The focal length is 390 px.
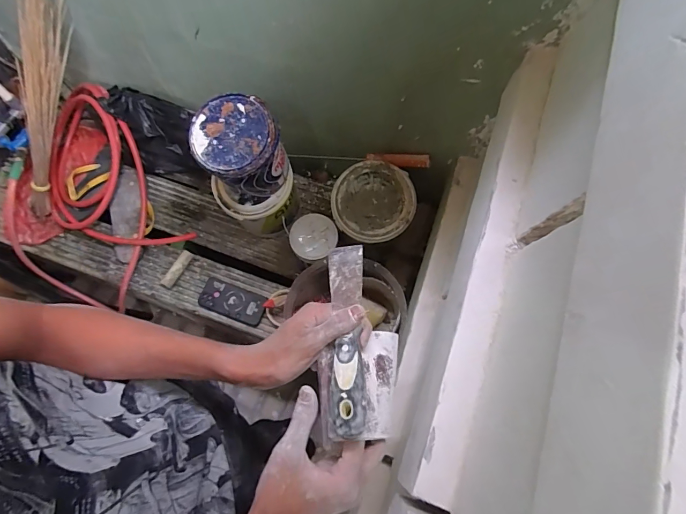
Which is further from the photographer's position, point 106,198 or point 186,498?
point 106,198

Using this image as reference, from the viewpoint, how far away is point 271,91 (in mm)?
816

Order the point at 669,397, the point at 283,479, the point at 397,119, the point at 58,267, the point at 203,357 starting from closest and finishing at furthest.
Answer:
the point at 669,397, the point at 283,479, the point at 203,357, the point at 397,119, the point at 58,267

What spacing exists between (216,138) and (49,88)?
420 millimetres

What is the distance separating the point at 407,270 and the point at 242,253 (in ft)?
1.41

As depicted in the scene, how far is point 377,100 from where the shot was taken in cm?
76.7

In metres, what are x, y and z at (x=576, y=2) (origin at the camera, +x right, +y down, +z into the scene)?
(0.273, -0.300, 0.478)

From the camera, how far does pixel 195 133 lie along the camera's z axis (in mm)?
683

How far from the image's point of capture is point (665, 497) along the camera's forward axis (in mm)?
137

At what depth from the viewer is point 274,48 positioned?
0.71 metres

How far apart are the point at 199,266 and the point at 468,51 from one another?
2.507 ft

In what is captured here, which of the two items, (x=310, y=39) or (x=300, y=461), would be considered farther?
(x=310, y=39)

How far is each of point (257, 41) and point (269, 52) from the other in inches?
1.14

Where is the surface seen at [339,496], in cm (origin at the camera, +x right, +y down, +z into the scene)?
(-0.4, 20.1, 32.6)

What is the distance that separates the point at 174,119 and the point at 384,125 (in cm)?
50.5

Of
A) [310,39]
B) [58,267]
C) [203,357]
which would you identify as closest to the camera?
[203,357]

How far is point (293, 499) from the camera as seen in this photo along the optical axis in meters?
0.33

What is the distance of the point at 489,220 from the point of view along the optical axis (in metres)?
0.47

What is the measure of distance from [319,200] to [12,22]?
79.3cm

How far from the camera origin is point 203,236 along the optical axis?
1.01 metres

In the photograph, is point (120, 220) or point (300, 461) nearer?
point (300, 461)

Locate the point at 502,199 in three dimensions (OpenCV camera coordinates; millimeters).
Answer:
(191, -70, 486)

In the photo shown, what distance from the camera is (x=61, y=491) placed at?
0.769ft
